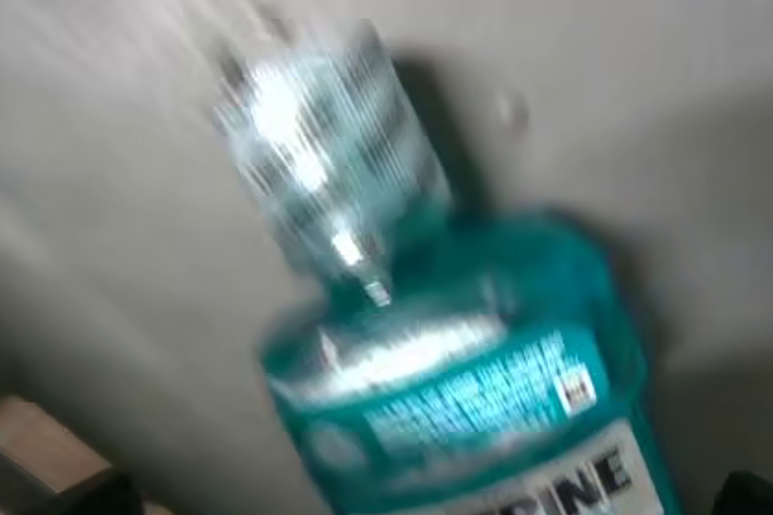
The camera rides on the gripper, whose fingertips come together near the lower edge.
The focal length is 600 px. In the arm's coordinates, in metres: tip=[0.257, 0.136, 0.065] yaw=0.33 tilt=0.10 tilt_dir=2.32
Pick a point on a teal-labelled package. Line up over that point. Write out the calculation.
Teal-labelled package: at (458, 373)
Going straight down, the gripper lands at: (422, 442)
Error right in the image ≈ 0.005 m
Error up in the image ≈ 0.013 m
Image right, in the arm's axes = (cos(yaw), sin(yaw)) = (cos(0.33), sin(0.33)) = (0.946, 0.324)
Image up, in the arm's axes = (-sin(yaw), cos(yaw)) = (-0.324, 0.946)
Move = error right × image right + error up × image up = 0.005 × (0.946, 0.324) + 0.013 × (-0.324, 0.946) = (0.001, 0.014) m
Goal = tip + move = (0.257, 0.136) + (0.001, 0.014) = (0.258, 0.150) m
Length of the move = √(0.001² + 0.014²) = 0.014 m
Lined up to begin with (within 0.02 m)? 0.014 < 0.02, so yes
